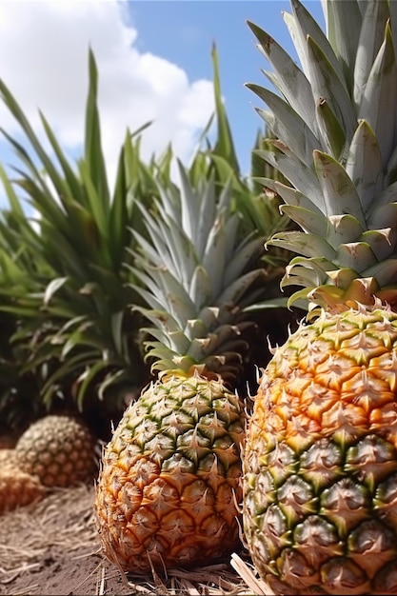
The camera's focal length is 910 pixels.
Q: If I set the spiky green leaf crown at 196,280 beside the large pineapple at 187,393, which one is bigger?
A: Looks like the large pineapple.
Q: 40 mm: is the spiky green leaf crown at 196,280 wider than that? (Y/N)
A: Y
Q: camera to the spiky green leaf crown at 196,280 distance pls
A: Maybe 749 mm.
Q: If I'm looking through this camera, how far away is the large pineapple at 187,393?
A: The large pineapple at 187,393 sits about 646 mm away.
